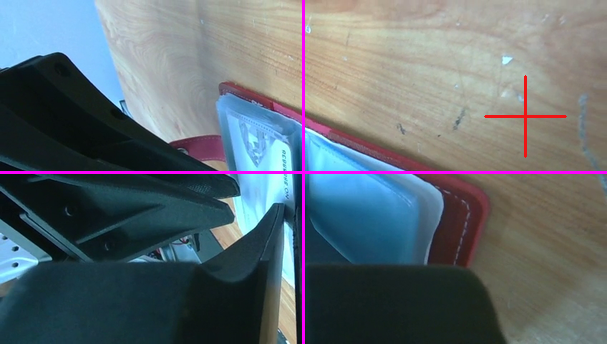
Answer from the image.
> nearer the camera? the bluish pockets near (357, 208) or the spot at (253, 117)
The bluish pockets near (357, 208)
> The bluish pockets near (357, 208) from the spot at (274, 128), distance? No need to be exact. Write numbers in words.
Five centimetres
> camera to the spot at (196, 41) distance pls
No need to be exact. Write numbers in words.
Twenty-one centimetres
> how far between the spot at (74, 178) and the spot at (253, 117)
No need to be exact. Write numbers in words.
Nine centimetres
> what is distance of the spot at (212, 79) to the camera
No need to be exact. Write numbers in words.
Twenty centimetres
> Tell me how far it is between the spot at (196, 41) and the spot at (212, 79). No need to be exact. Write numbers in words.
Three centimetres
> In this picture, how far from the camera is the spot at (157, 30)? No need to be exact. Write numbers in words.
Twenty-seven centimetres
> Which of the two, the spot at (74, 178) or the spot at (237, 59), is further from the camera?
The spot at (237, 59)
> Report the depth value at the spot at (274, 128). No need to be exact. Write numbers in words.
Fourteen centimetres
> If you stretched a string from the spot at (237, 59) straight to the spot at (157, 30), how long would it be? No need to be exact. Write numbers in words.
Fifteen centimetres
